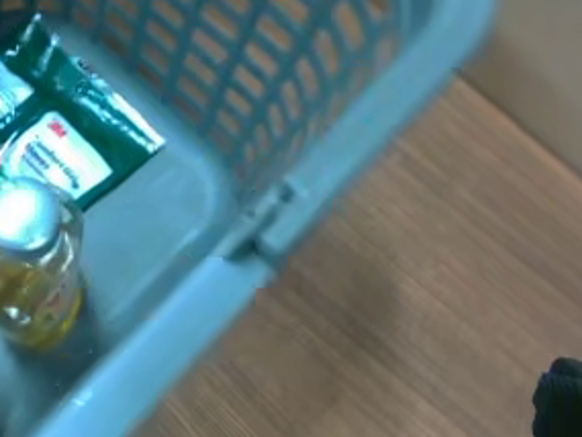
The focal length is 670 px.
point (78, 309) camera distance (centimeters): 39.7
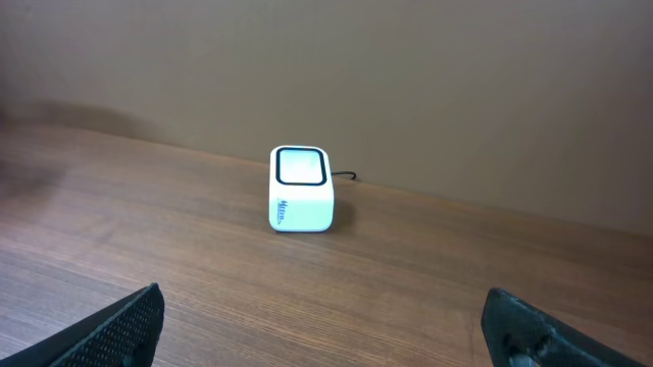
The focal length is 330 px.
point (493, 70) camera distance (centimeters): 51.0
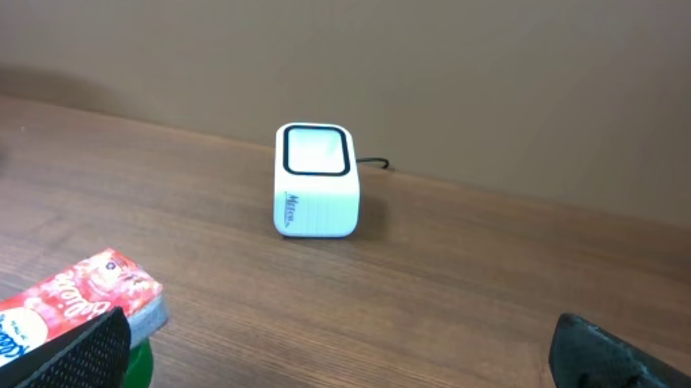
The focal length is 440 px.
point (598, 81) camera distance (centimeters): 52.1
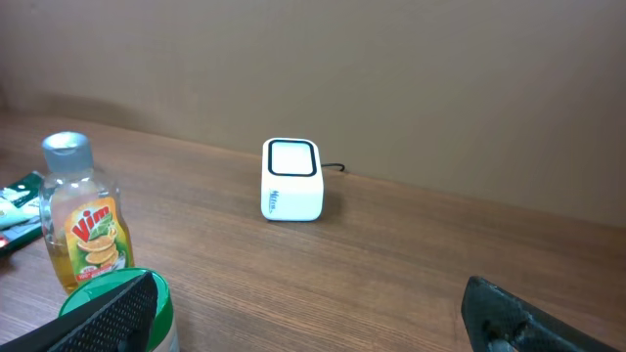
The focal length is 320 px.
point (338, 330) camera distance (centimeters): 30.7
